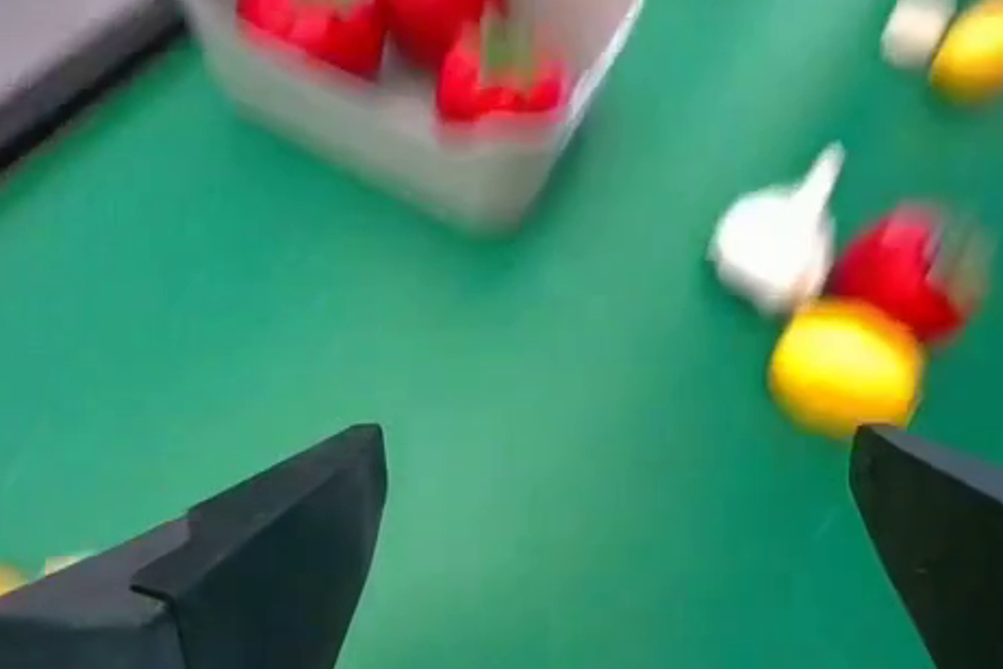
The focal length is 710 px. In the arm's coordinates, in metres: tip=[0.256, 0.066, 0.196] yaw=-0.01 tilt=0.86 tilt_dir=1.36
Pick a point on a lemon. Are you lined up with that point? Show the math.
Lemon: pixel (845, 359)
Where the gripper would land if lowered vertically: (475, 623)
Error right in the image ≈ 0.158 m
Error up in the image ≈ 0.111 m
Image right, in the arm's axes = (cos(yaw), sin(yaw)) = (cos(-0.01), sin(-0.01)) = (1.000, -0.010)
Image up, in the arm's axes = (-sin(yaw), cos(yaw)) = (0.010, 1.000)
Move = error right * image right + error up * image up = 0.158 * (1.000, -0.010) + 0.111 * (0.010, 1.000) = (0.159, 0.109) m
Goal = tip + move = (0.256, 0.066) + (0.159, 0.109) = (0.415, 0.175) m
Length of the move = sqrt(0.159^2 + 0.109^2) = 0.193 m
Lined up (within 0.02 m)? 0.193 >= 0.02, so no
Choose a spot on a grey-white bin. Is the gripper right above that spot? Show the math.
Grey-white bin: pixel (474, 172)
Where the gripper would land if lowered vertically: (475, 623)
Error right in the image ≈ -0.016 m
Error up in the image ≈ 0.185 m
Image right, in the arm's axes = (cos(yaw), sin(yaw)) = (cos(-0.01), sin(-0.01)) = (1.000, -0.010)
Image up, in the arm's axes = (-sin(yaw), cos(yaw)) = (0.010, 1.000)
Move = error right * image right + error up * image up = -0.016 * (1.000, -0.010) + 0.185 * (0.010, 1.000) = (-0.014, 0.185) m
Goal = tip + move = (0.256, 0.066) + (-0.014, 0.185) = (0.242, 0.251) m
Length of the move = sqrt((-0.014)^2 + 0.185^2) = 0.186 m
Lined up (within 0.02 m)? 0.186 >= 0.02, so no
